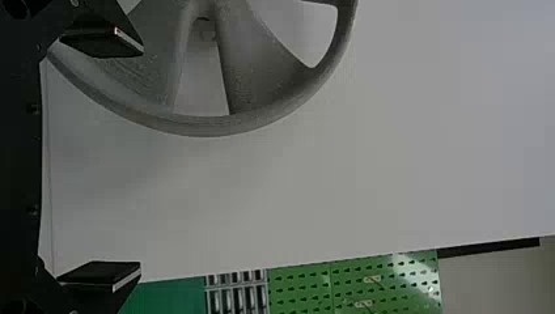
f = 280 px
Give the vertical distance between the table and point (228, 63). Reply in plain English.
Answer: It's 8.1 centimeters up.
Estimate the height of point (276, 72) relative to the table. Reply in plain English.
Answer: Its height is 7.5 centimeters.
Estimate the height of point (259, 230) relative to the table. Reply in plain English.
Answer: Its height is 0.0 centimeters.
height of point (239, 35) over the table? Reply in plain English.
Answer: It's 8.9 centimeters up.
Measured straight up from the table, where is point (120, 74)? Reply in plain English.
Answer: It's 9.5 centimeters up.
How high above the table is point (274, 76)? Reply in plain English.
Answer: It's 7.5 centimeters up.
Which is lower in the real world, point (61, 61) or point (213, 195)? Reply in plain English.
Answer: It's point (213, 195).
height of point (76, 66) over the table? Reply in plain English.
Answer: It's 11.8 centimeters up.
